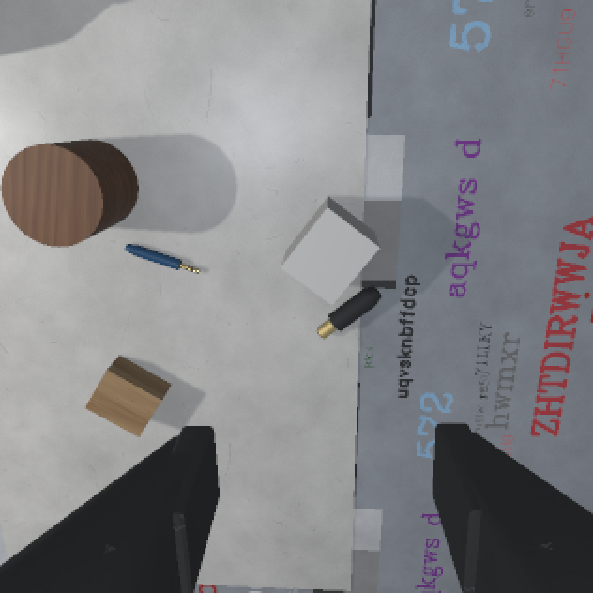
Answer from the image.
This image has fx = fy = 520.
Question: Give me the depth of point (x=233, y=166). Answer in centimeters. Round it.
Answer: 34

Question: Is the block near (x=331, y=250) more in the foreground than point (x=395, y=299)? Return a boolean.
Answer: true

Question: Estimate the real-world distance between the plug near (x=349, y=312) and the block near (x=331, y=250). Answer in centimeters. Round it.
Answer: 6

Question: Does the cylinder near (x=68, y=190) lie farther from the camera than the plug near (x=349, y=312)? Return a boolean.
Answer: false

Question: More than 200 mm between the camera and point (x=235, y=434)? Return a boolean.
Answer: true

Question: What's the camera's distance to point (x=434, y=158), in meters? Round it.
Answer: 0.33

